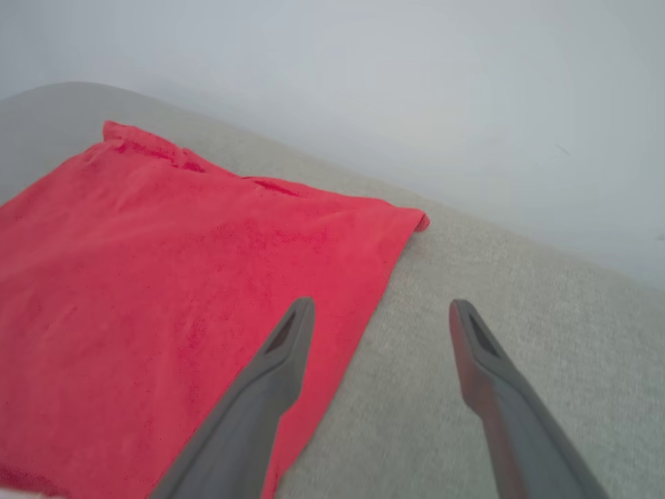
the pale wall at (419,103) z distance from camera	0.388 m
depth reading for pixel (443,407)	0.191 m
nearer to lens (pixel (143,247) / pixel (377,143))	pixel (143,247)
pixel (341,365) camera range	0.208 m
pixel (654,112) distance to camera	0.271 m
pixel (219,143) vs pixel (145,431) depth delta	0.200 m
